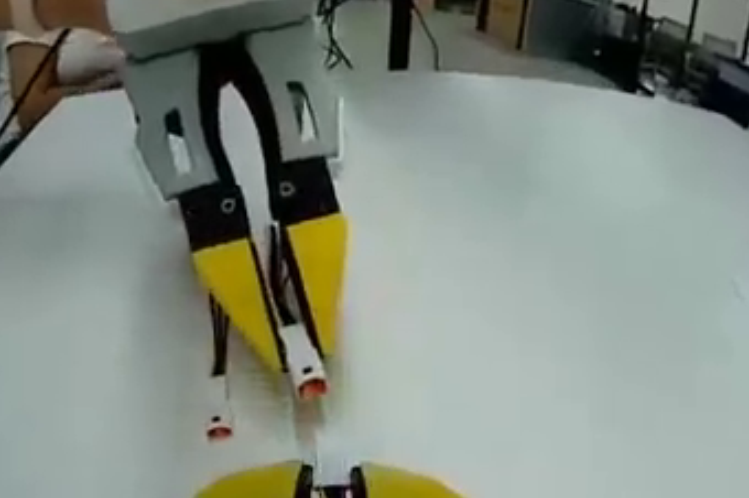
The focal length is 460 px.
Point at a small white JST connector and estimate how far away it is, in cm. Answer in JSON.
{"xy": [300, 355], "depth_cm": 15.9}
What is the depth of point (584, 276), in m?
0.248
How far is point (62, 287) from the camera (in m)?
0.233
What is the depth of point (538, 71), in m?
3.514
